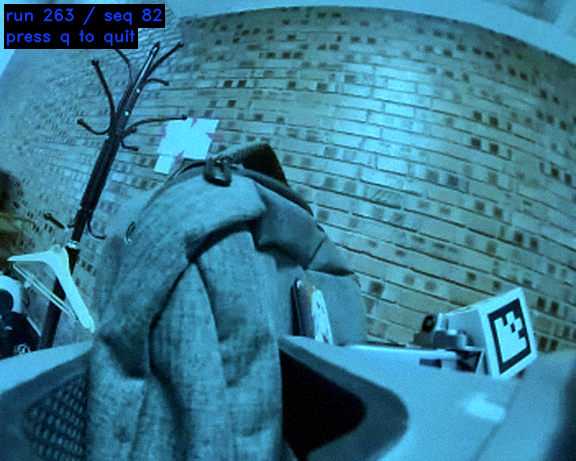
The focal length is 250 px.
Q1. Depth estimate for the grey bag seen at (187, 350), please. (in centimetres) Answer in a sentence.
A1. Along the camera's viewing axis, the grey bag seen at (187, 350) is 6.3 cm out.

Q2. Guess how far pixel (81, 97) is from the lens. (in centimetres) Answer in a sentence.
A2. Relative to the camera, pixel (81, 97) sits at a depth of 134.3 cm.

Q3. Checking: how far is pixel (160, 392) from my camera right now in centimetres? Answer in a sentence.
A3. Pixel (160, 392) has a depth from the camera of 6.1 cm.

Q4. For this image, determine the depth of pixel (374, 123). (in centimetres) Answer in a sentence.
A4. The estimated depth of pixel (374, 123) from the camera is 96.7 cm.

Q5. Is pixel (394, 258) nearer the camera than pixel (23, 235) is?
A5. Yes.

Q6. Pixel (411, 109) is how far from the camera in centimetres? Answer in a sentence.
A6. The photo places pixel (411, 109) at a depth of 95.8 cm.

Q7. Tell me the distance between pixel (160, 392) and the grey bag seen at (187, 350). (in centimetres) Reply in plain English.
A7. Straight-line distance, pixel (160, 392) to the grey bag seen at (187, 350): 1.8 cm.

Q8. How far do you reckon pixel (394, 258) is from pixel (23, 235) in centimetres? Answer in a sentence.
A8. The straight-line distance between pixel (394, 258) and pixel (23, 235) is 239.7 cm.

